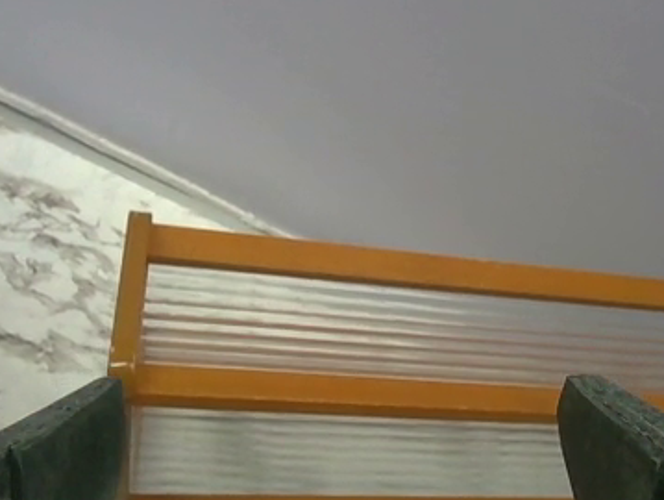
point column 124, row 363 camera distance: 30 cm
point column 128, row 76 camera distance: 79 cm
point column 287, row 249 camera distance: 39 cm
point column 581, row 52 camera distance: 59 cm
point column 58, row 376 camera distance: 64 cm
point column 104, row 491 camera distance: 13 cm
